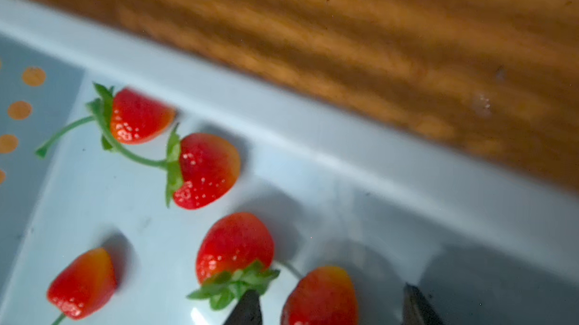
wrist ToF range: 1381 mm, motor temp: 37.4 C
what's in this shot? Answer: Several red strawberries with green caps lie in a pale container next to a brown wood-grain surface, with dark gripper tips at the bottom edge.
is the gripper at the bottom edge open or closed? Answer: Open, jaws apart.
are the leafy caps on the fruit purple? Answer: No, they're green.
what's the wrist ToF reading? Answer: The wrist ToF reads 1381 mm.
